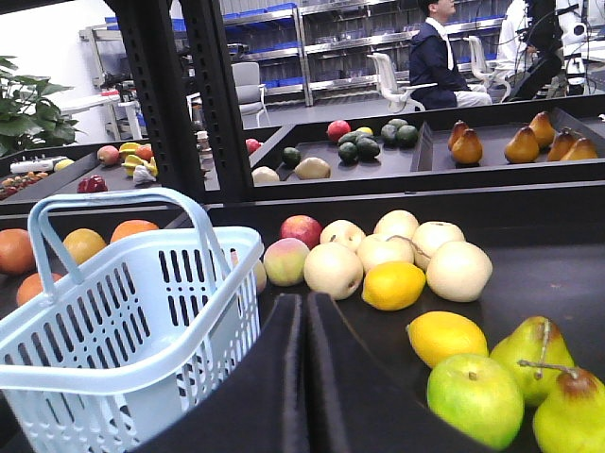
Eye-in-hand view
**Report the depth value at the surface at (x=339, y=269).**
25.7 inches

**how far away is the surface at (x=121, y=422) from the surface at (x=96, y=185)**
43.1 inches

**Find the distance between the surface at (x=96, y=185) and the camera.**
52.8 inches

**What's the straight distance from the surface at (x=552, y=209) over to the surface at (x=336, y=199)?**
14.8 inches

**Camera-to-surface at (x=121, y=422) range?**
14.5 inches

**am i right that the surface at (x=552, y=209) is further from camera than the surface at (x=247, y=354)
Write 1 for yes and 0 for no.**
1

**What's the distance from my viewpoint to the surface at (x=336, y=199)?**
35.1 inches

